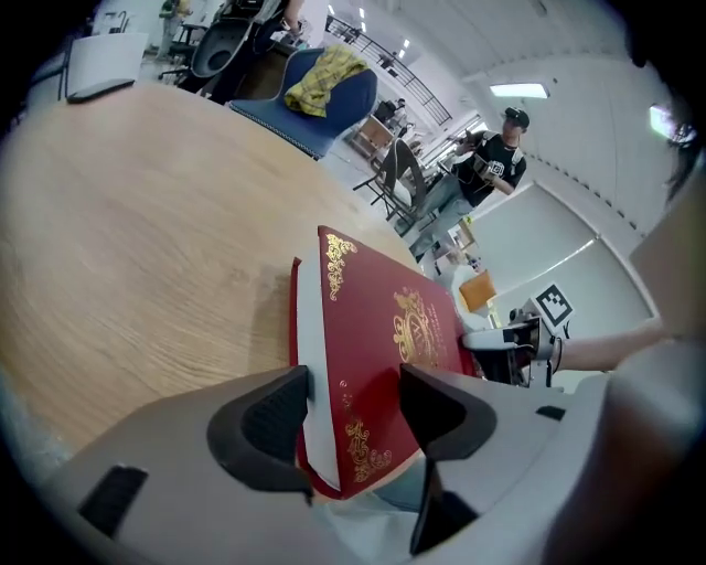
Input: Point column 327, row 257 or point column 484, row 258, farther from camera?
Output: Point column 484, row 258.
Input: Check whether the distance from the camera to point column 362, row 302 exceeds 19 cm. Return a boolean.
Output: False
Input: Which one's nearer, point column 309, row 201 or point column 200, row 237?
Output: Point column 200, row 237.
Input: Let me check the distance from point column 484, row 258 to point column 362, row 302.
Output: 327.1 cm.
Input: Is point column 273, row 326 farther from the camera than point column 491, row 209, or is it the other way around?
Output: Point column 491, row 209.
Input: Next, the distance between point column 327, row 257 and point column 309, row 201.
Output: 17.0 cm.
